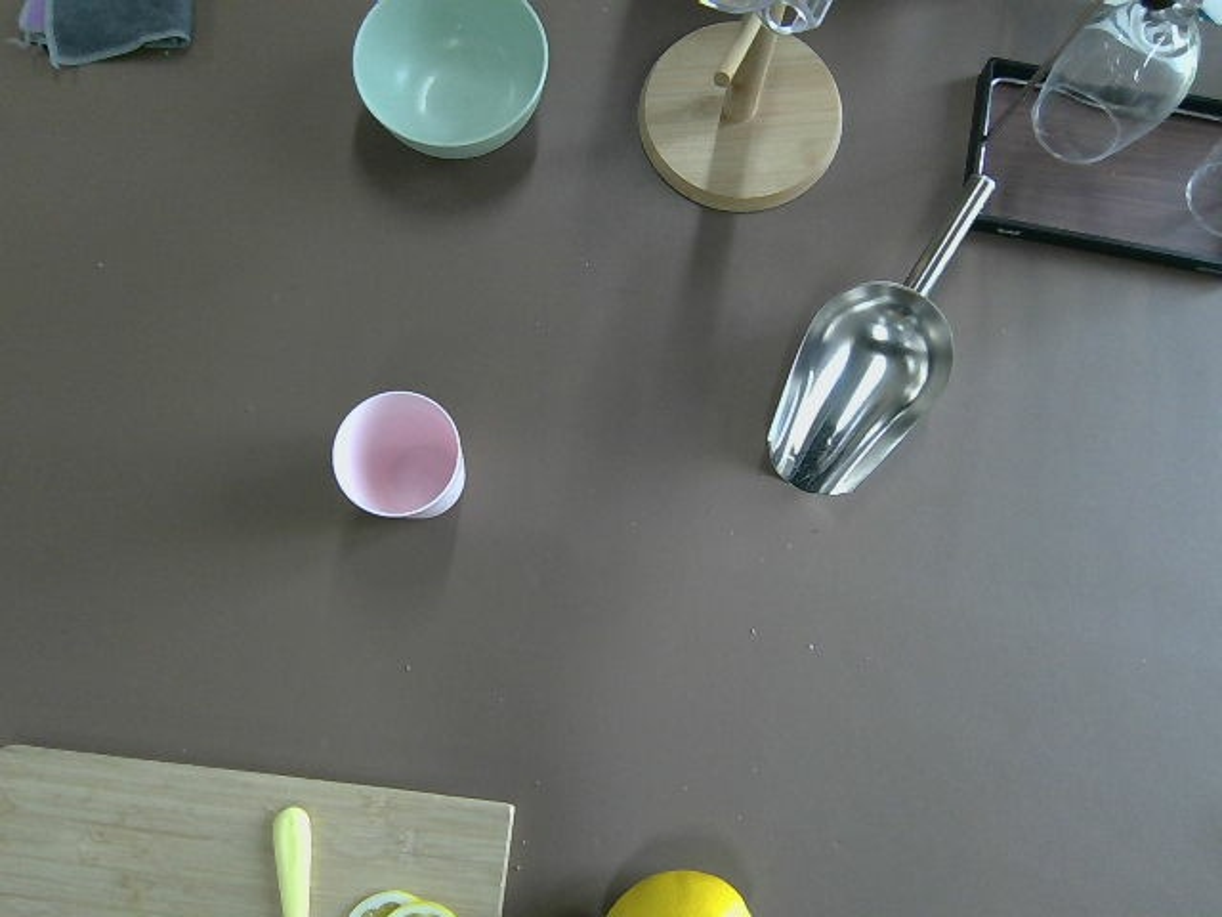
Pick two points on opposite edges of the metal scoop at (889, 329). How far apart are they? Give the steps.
Physical span ≈ 9.0 cm
Edges: (829, 300), (952, 361)
Span in pixels = √((952 - 829)² + (361 - 300)²) = 137 px
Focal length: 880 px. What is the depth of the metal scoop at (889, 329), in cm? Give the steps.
Distance = focal length × physical span / span in pixels = 880 × 9.0 / 137 = 57.8 cm
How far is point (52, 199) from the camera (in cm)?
64.5
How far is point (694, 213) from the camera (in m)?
0.65
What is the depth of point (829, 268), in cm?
63.7
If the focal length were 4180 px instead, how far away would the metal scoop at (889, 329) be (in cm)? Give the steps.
Distance = focal length × physical span / span in pixels = 4180 × 9.0 / 137 = 274.6 cm
